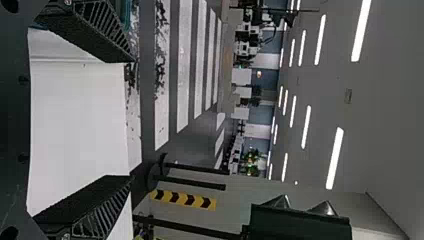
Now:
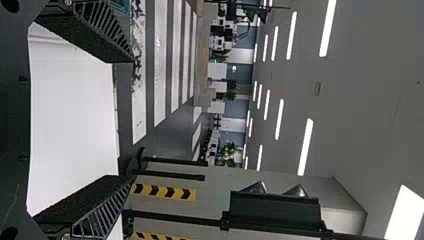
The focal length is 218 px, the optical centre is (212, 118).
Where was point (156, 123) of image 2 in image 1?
[179, 129]
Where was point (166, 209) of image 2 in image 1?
[185, 218]
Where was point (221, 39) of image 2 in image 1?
[246, 44]
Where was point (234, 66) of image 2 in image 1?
[259, 71]
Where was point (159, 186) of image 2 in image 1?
[179, 193]
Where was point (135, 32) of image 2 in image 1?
[159, 40]
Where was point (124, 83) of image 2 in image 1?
[147, 90]
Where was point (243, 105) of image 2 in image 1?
[268, 111]
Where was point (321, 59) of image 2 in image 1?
[353, 64]
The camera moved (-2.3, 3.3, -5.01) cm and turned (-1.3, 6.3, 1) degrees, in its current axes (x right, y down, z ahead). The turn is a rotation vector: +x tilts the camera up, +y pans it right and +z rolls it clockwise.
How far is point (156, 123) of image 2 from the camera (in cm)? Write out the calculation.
Match in image 1: (179, 129)
Lens distortion: small
Corrected for the turn = (179, 129) rotated by (1.3, -6.3, -1) degrees = (154, 125)
Shift in x = 154 - 156 = -2 px, too small to triangulate
Depth by eye ≈ 338.8 cm
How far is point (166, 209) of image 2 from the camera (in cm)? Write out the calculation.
Match in image 1: (185, 218)
Lens distortion: small
Corrected for the turn = (185, 218) rotated by (1.3, -6.3, -1) degrees = (162, 215)
Shift in y = 215 - 209 = 6 px, too small to triangulate
Depth by eye ≈ 257.7 cm
